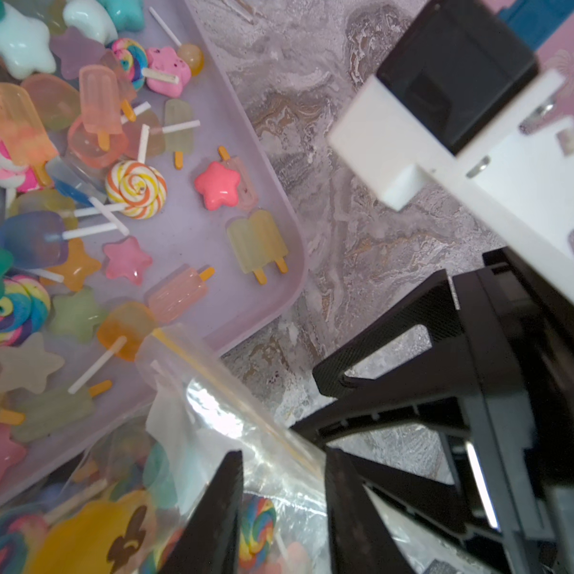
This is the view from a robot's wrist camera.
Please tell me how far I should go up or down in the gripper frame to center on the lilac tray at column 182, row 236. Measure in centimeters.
up 3.3cm
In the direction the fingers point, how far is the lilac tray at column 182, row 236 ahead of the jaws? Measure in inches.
~3.7in
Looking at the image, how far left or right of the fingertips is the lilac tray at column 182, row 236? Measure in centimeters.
left 5.3cm
